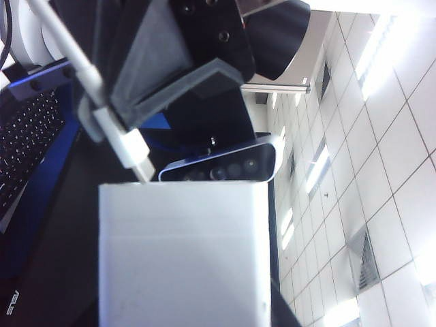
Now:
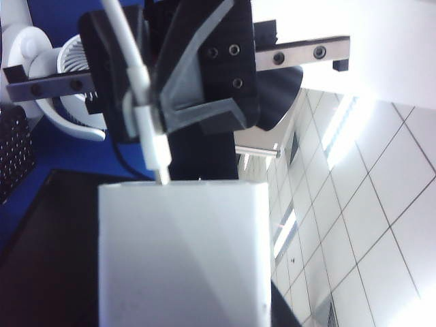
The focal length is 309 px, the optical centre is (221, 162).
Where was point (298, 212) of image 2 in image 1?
[331, 148]
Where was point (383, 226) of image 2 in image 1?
[422, 155]
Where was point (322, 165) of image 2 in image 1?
[356, 96]
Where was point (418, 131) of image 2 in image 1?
out of view
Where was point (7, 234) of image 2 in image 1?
[50, 190]
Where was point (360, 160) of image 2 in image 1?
[398, 87]
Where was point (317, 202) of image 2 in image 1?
[351, 136]
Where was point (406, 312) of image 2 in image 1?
out of view
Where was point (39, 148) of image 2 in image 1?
[66, 105]
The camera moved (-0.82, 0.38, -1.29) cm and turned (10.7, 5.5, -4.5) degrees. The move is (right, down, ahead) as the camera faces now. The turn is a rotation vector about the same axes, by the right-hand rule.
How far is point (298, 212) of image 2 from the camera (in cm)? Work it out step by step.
Match in image 1: (331, 148)
Lens distortion: small
With the camera's turn undone = (331, 148) rotated by (-10.7, -5.5, 4.5) degrees = (298, 213)
Parallax in y = 213 - 212 = 1 px, too small to triangulate
Depth by eye ≈ 443.6 cm
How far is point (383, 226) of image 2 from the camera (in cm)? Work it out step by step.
Match in image 1: (422, 155)
Lens distortion: small
With the camera's turn undone = (422, 155) rotated by (-10.7, -5.5, 4.5) degrees = (383, 226)
Parallax in x = 383 - 383 = 0 px, too small to triangulate
Depth by eye ≈ 282.8 cm
